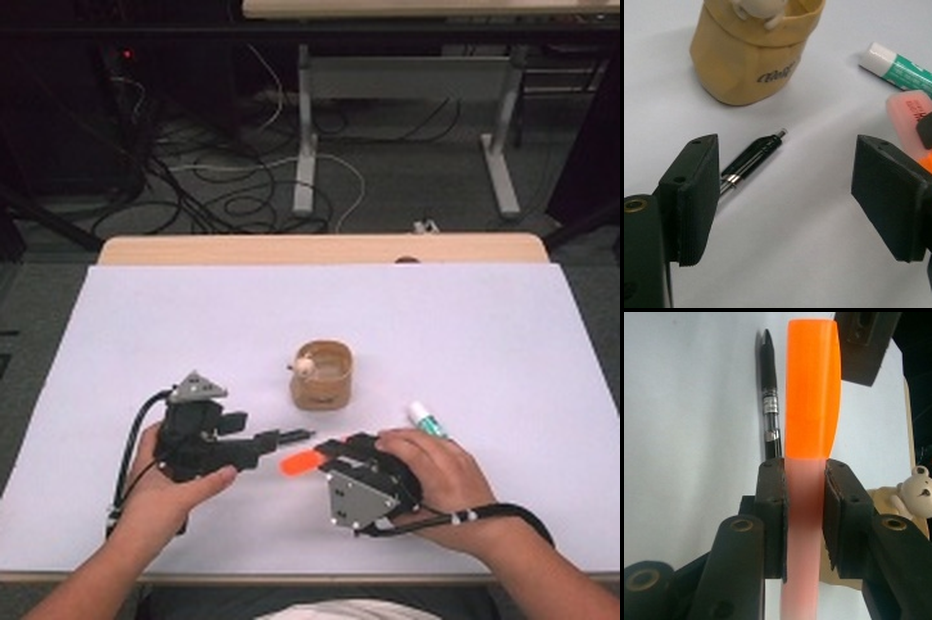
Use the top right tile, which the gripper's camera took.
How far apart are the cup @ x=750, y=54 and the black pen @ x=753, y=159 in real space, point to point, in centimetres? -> Roughly 6.8 centimetres.
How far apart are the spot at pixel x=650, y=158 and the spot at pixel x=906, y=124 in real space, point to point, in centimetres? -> Roughly 15.2 centimetres.
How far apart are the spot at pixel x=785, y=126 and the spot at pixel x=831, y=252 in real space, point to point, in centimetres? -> Roughly 9.8 centimetres.
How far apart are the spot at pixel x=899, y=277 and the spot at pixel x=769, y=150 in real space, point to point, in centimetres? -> Roughly 12.2 centimetres.
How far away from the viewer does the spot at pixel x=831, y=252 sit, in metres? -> The depth is 0.182 metres.
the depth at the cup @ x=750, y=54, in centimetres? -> About 17.1 centimetres from the camera.
